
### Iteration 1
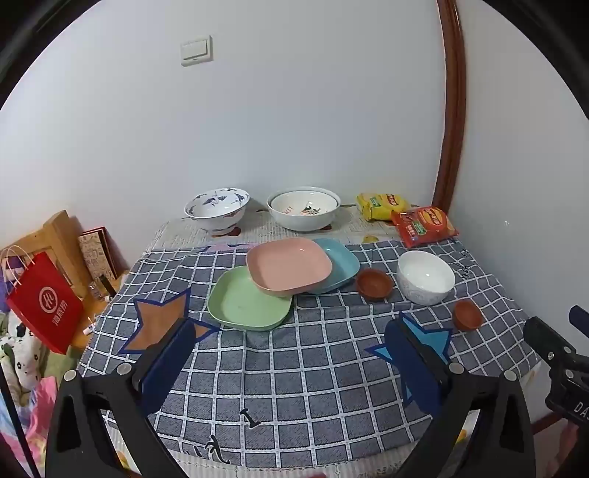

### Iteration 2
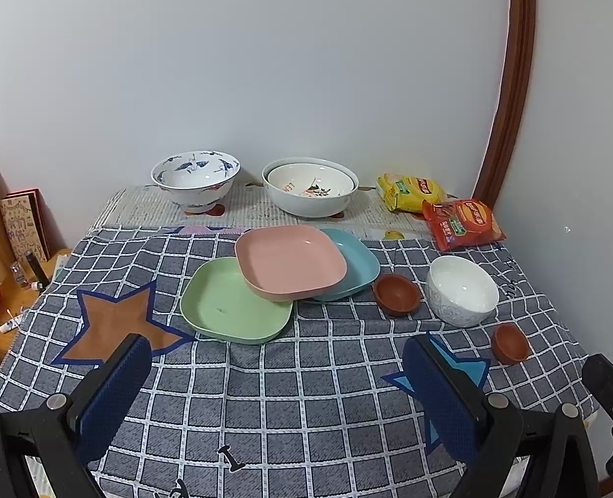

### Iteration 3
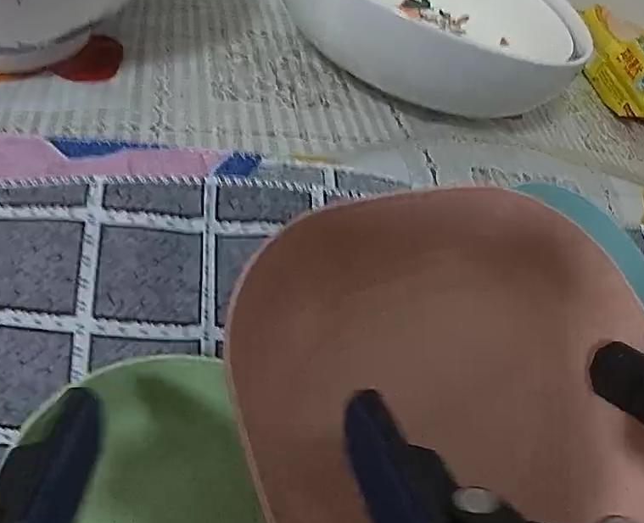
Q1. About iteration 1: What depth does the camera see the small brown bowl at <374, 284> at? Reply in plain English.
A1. Measured from the camera, the small brown bowl at <374, 284> is 41.4 centimetres away.

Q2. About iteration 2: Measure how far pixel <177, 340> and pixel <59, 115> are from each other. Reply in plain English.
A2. The 3D distance between pixel <177, 340> and pixel <59, 115> comes to 64.2 centimetres.

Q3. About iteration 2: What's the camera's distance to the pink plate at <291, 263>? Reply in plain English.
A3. The camera depth at the pink plate at <291, 263> is 43.1 centimetres.

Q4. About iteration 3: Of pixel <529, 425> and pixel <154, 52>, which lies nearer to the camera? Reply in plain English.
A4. Comparing pixel <529, 425> and pixel <154, 52>, the smaller distance from the camera belongs to pixel <529, 425>.

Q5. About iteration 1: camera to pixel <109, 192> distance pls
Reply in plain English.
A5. The camera depth at pixel <109, 192> is 58.5 centimetres.

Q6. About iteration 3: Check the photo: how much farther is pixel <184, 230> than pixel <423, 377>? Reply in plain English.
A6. The difference in camera distance, pixel <184, 230> minus pixel <423, 377>, is 3.0 centimetres.

